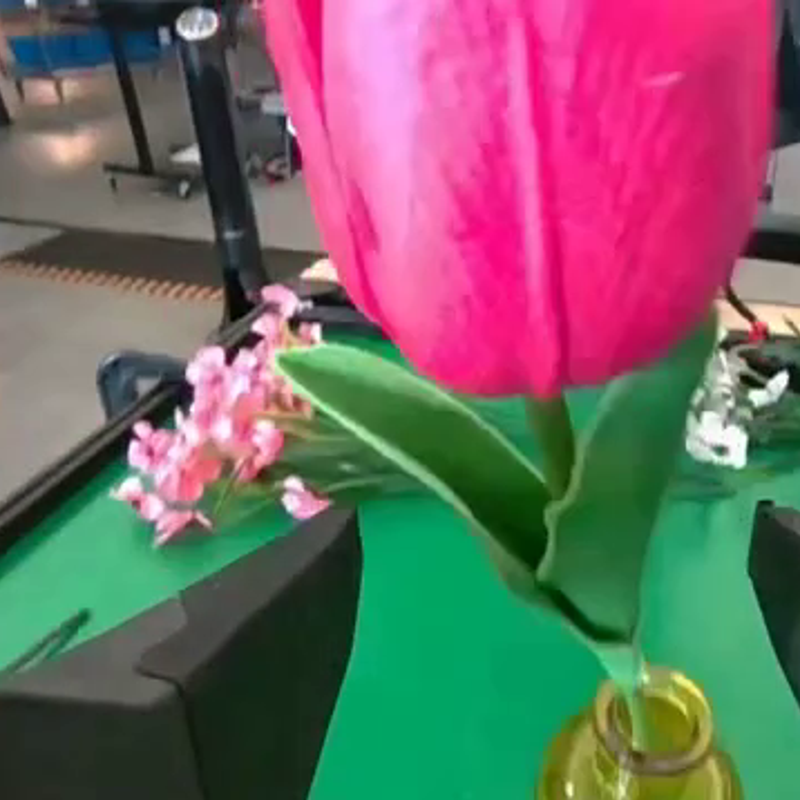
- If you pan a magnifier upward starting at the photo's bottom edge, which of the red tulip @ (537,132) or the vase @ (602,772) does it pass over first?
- The vase.
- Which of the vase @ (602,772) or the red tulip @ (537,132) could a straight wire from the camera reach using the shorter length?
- The red tulip.
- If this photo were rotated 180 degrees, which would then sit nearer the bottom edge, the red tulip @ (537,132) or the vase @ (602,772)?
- The red tulip.
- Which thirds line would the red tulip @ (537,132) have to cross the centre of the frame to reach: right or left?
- Left.
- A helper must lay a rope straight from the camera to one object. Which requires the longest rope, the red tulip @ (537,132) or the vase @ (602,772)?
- The vase.
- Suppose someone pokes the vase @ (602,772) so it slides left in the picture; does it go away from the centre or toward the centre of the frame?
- Toward the centre.
